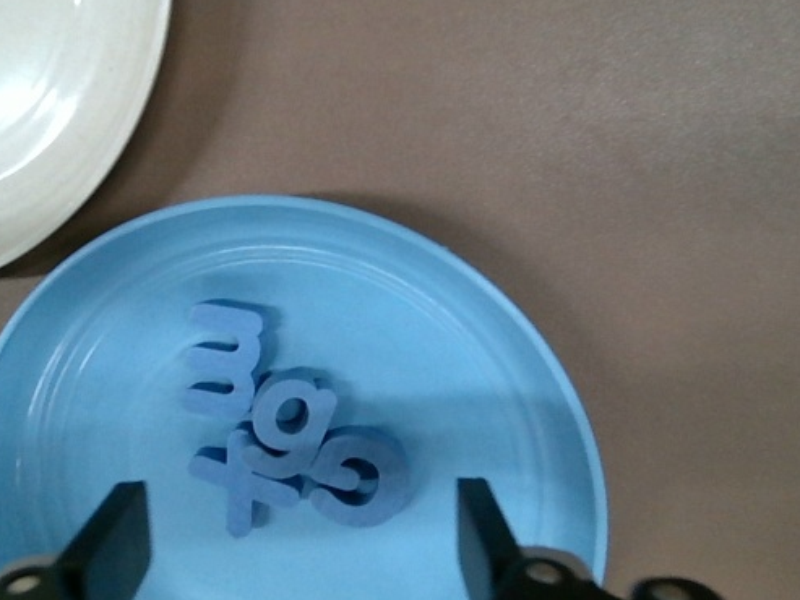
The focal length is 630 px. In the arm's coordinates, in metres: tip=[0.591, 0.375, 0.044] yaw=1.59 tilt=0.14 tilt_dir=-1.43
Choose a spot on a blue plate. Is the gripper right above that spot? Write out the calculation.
Blue plate: pixel (432, 362)
Spot straight below the gripper: (322, 446)
Offset right in the image ≈ 0.035 m
Offset up in the image ≈ 0.026 m
Image right, in the arm's axes = (cos(yaw), sin(yaw)) = (cos(1.59), sin(1.59)) = (-0.019, 1.000)
Image up, in the arm's axes = (-sin(yaw), cos(yaw)) = (-1.000, -0.019)
Move = offset right * image right + offset up * image up = 0.035 * (-0.019, 1.000) + 0.026 * (-1.000, -0.019) = (-0.027, 0.035) m
Target = tip + move = (0.591, 0.375) + (-0.027, 0.035) = (0.564, 0.410) m
Length of the move = sqrt((-0.027)^2 + 0.035^2) = 0.044 m
Lined up (within 0.02 m)? 0.044 >= 0.02, so no
